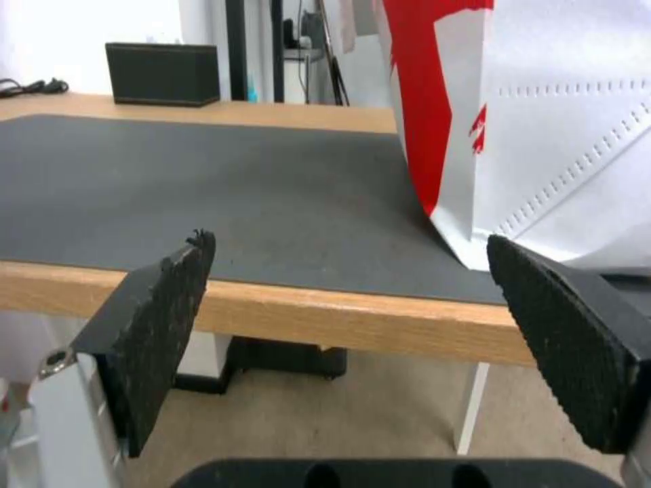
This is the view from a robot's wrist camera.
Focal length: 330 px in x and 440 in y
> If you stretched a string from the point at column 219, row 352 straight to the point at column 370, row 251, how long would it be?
approximately 100.7 cm
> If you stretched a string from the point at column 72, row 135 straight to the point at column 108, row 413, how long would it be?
approximately 57.4 cm
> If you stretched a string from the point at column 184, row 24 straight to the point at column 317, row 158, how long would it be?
approximately 61.6 cm
